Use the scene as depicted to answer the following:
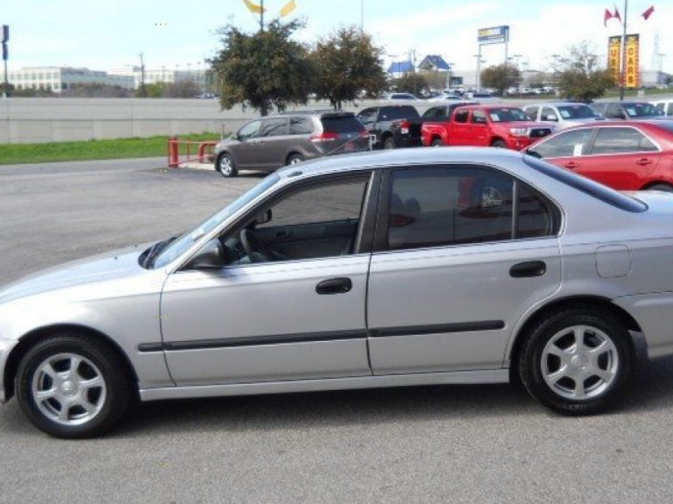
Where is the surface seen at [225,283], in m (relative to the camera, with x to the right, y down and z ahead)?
(-0.65, 0.19, 5.34)

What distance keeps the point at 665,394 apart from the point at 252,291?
2750mm

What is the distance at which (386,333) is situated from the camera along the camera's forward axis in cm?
530

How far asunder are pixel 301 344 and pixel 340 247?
0.66 meters

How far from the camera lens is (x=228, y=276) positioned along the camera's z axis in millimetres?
5349

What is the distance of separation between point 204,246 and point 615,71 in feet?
170

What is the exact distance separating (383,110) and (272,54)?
4.76 metres

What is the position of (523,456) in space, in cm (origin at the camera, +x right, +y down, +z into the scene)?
(101, 111, 487)

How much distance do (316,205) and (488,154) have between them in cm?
119

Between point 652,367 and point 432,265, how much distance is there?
2.15 m

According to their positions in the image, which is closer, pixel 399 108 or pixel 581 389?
pixel 581 389

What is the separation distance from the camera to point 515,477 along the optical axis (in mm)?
4607

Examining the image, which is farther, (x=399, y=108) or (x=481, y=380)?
(x=399, y=108)

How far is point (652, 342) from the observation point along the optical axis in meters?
5.46

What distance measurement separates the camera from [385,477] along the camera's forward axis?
185 inches

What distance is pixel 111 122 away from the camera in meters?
54.5

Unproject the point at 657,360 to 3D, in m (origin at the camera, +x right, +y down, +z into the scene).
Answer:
(2.34, 0.79, 6.54)

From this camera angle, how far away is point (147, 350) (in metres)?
5.37

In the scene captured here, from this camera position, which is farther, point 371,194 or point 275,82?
point 275,82

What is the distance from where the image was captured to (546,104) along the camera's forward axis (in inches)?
1154

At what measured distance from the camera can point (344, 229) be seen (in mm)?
5796
